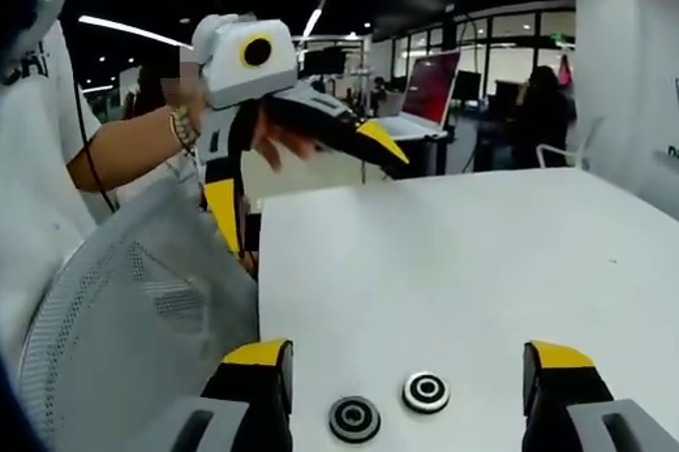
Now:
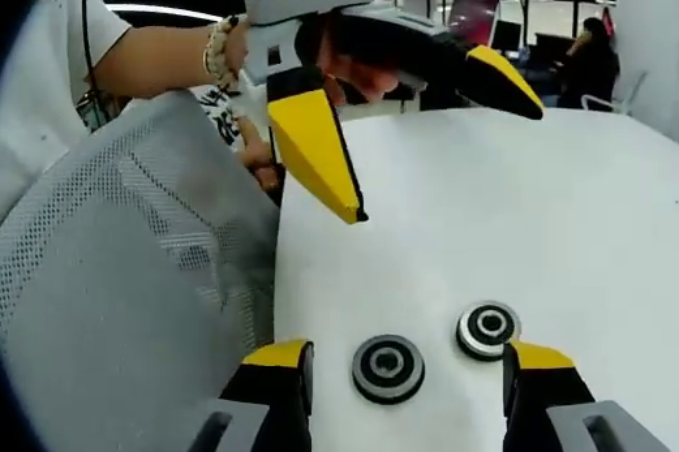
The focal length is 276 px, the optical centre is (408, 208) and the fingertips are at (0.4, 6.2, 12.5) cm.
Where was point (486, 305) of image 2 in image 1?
[424, 374]
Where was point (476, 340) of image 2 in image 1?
[417, 400]
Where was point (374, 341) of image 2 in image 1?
[343, 401]
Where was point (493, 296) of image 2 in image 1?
[430, 364]
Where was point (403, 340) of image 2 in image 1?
[363, 400]
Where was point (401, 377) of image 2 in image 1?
[364, 425]
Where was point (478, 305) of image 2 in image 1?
[418, 374]
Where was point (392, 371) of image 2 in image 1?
[357, 421]
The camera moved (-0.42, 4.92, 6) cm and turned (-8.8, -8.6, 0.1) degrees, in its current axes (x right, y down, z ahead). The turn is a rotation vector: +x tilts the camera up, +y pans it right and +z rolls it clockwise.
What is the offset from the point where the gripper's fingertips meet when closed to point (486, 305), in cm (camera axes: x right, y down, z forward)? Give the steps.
Match in image 1: (424, 374)
Lens distortion: too large to triangulate
Estimated depth ≈ 17.2 cm
Right of the camera ≈ 5.2 cm
Down from the camera ≈ 6.5 cm
From the fingertips = (right, down, depth) - fingertips = (5.2, 6.5, 17.2) - (0.4, 6.2, 12.5) = (4.8, 0.3, 4.7) cm
Is that point where the fingertips would close? no
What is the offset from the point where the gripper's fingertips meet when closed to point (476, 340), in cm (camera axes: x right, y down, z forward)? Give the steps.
Match in image 1: (417, 400)
Lens distortion: too large to triangulate
Estimated depth ≈ 15.1 cm
Right of the camera ≈ 4.1 cm
Down from the camera ≈ 8.1 cm
From the fingertips = (right, down, depth) - fingertips = (4.1, 8.1, 15.1) - (0.4, 6.2, 12.5) = (3.7, 1.9, 2.6) cm
Is that point where the fingertips would close? no
